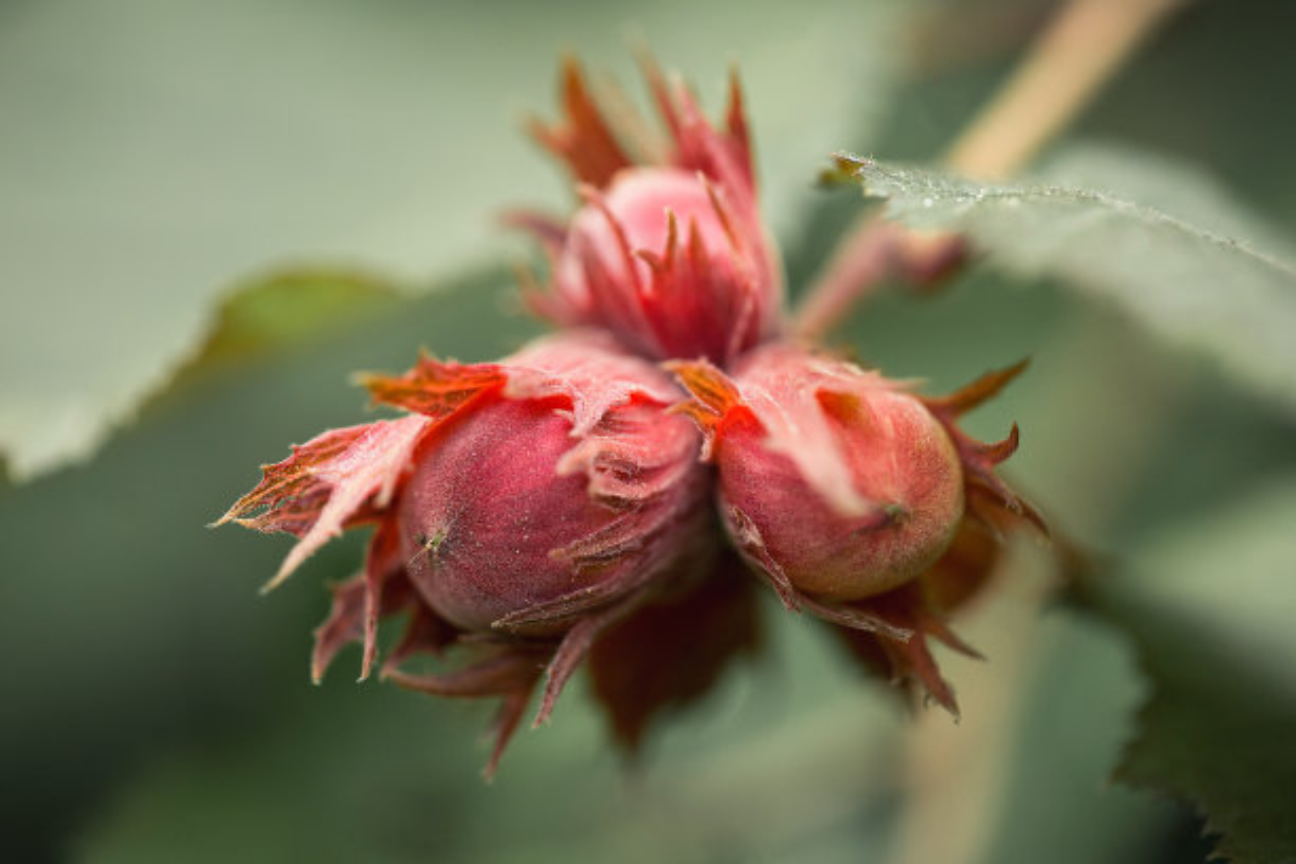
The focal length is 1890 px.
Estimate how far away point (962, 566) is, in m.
0.129
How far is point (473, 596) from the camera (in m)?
0.112
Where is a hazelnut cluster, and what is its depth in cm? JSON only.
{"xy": [649, 464], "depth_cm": 11.4}
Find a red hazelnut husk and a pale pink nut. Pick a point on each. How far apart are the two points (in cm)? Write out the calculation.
Red hazelnut husk: pixel (515, 526), depth ~ 11.1 cm
Pale pink nut: pixel (661, 231), depth ~ 13.1 cm
Gap in the image plane ~ 2.1 cm
Depth gap = 13.1 - 11.1 = 2.0 cm
Total distance = sqrt(gap in the image plane**2 + depth gap**2) = sqrt(2.1**2 + 2.0**2) = 2.9 cm
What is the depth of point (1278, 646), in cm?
15.0
